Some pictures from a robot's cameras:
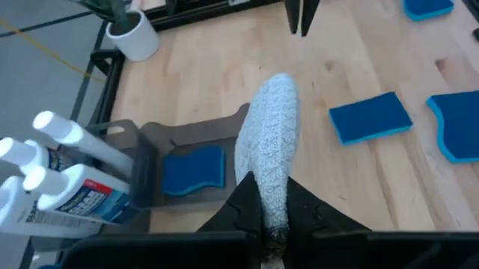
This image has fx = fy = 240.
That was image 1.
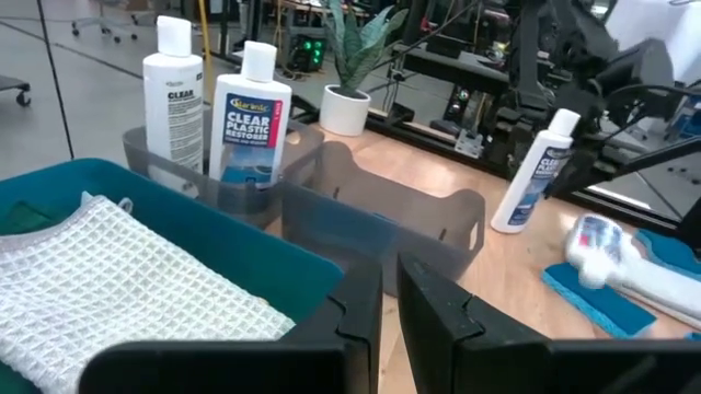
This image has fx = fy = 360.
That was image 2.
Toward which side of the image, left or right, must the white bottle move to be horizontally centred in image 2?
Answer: Left
